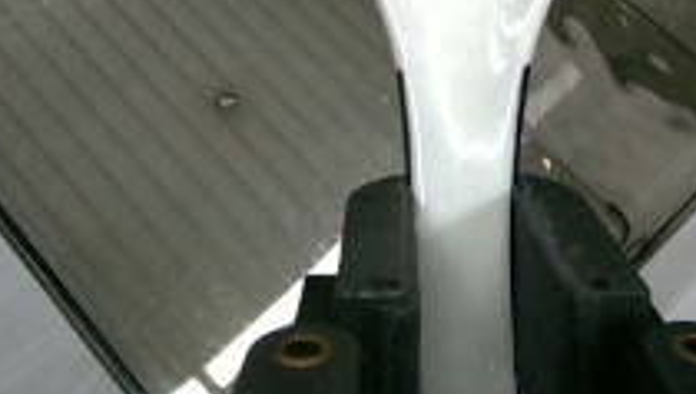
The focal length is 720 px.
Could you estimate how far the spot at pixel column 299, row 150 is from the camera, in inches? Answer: It's 9.6 in away.
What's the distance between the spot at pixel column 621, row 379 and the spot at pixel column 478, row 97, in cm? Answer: It's about 3.7 cm.
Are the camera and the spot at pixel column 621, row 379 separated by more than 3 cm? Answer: Yep.
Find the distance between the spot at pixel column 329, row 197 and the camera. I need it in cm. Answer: The camera is 23.7 cm from the spot at pixel column 329, row 197.
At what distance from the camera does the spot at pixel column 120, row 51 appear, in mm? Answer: It's about 257 mm away.
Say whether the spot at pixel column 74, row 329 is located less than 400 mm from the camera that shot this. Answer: Yep.
